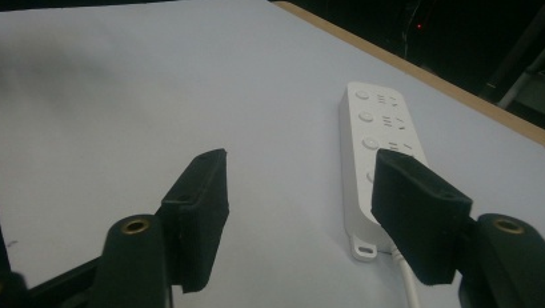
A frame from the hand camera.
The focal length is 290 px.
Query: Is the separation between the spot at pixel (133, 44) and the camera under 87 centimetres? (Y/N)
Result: Y
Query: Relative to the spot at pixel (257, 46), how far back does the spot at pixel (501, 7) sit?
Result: 102.2 centimetres, approximately.
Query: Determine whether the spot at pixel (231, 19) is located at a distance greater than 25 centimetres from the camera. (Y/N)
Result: Y
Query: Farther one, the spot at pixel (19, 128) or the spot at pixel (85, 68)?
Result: It would be the spot at pixel (85, 68).
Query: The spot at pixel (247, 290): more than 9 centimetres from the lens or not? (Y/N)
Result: Y
